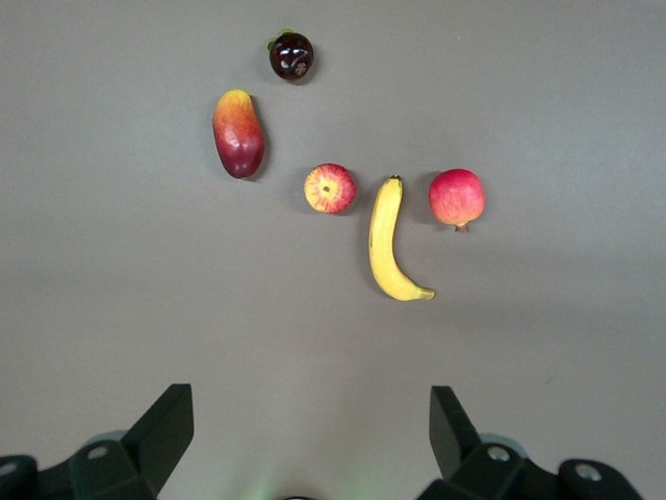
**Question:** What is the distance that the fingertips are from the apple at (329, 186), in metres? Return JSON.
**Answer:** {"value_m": 0.409}

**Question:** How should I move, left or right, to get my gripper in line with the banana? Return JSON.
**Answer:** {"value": "right"}

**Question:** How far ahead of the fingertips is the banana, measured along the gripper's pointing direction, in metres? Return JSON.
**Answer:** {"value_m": 0.431}

